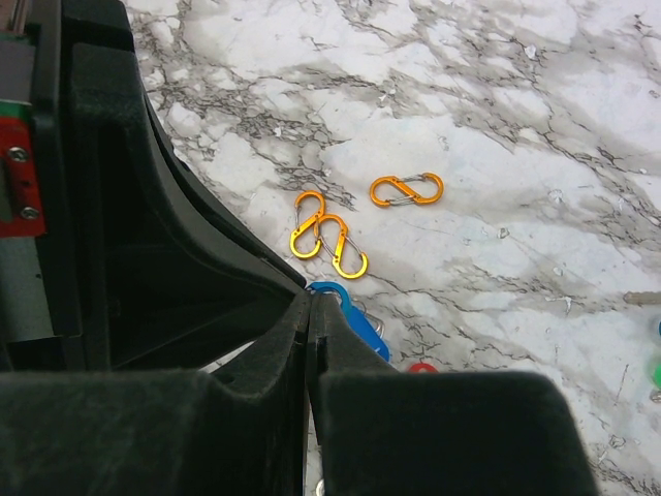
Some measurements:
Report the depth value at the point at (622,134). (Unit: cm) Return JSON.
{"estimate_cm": 28.2}
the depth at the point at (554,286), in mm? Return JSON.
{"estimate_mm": 259}
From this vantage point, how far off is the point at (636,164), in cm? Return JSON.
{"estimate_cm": 27.4}
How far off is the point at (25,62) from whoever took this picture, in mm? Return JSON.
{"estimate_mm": 60}
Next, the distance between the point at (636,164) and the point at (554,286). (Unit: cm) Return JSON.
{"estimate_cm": 10.6}
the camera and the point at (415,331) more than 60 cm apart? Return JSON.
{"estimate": false}
